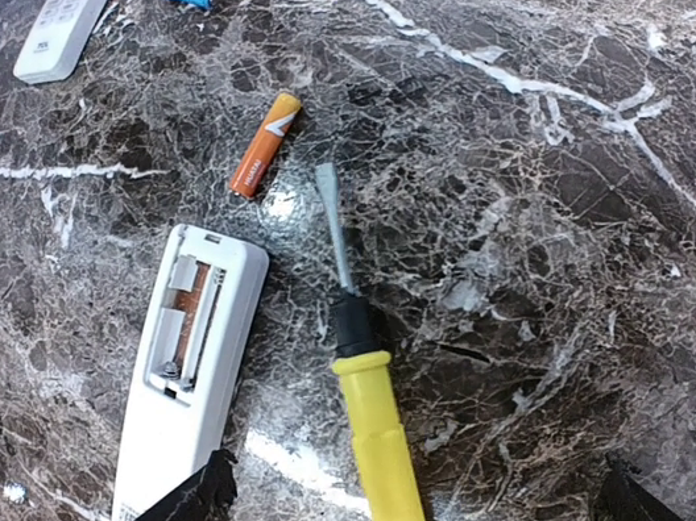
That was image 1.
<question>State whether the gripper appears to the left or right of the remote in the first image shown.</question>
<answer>Right</answer>
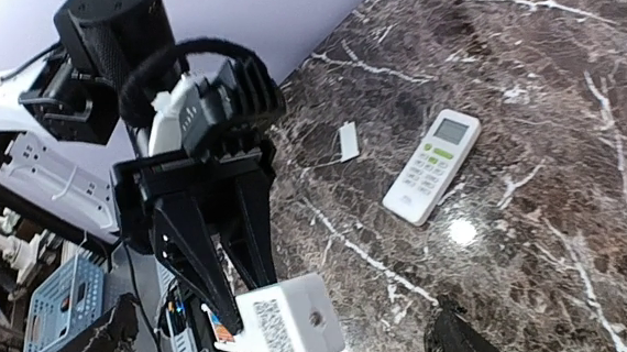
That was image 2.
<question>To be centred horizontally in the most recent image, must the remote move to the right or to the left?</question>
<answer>Left</answer>
